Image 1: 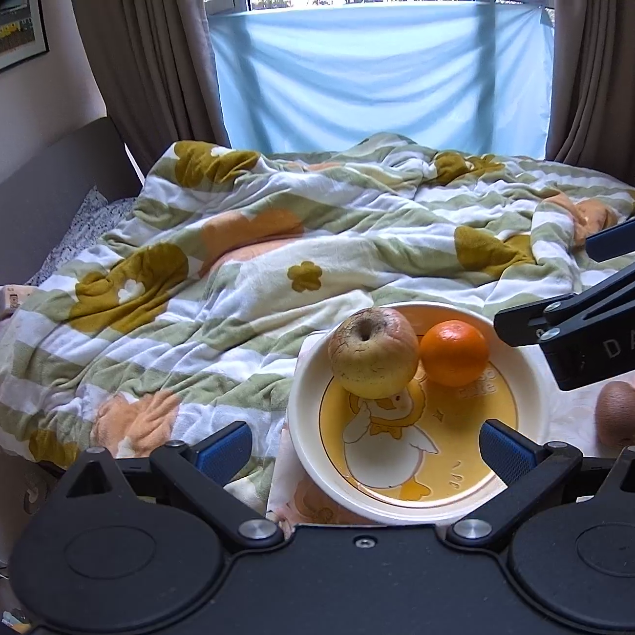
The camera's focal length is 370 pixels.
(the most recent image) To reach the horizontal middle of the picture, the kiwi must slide left.
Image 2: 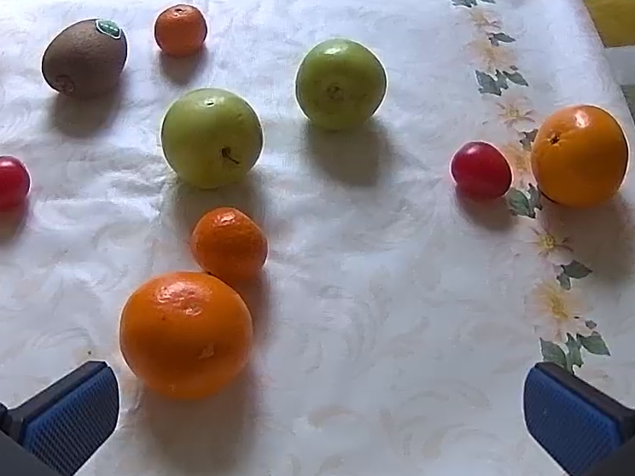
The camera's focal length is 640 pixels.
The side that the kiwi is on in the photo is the left.
